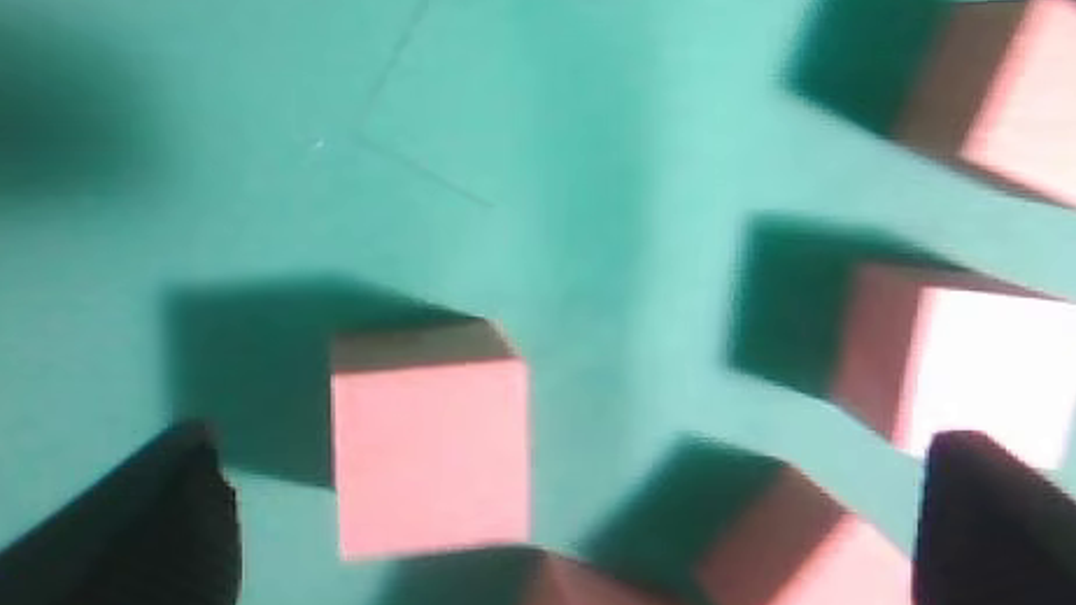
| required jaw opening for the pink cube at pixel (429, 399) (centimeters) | 3.0 |
